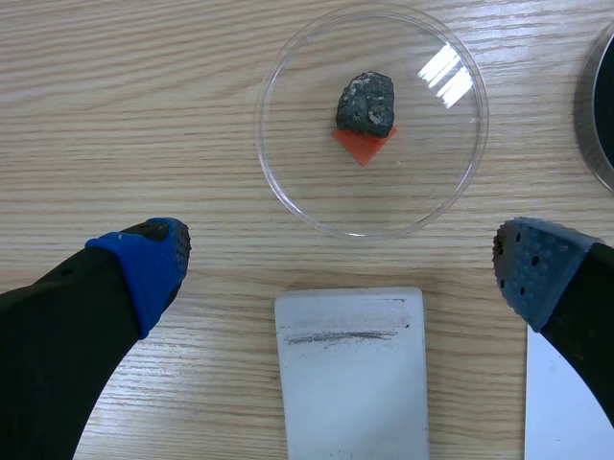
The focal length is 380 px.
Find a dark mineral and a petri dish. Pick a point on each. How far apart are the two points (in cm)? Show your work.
Dark mineral: pixel (366, 110), depth ≈ 14.2 cm
Petri dish: pixel (387, 198), depth ≈ 16.0 cm
Difference in the image plane ≈ 3.4 cm
Depth difference = 16.0 − 14.2 = 1.8 cm
Straight-line distance = √(difference in the image plane² + depth difference²) = √(3.4² + 1.8²) = 3.8 cm
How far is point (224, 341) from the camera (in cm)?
18.0
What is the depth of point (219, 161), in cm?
17.0
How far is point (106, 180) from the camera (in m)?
0.180
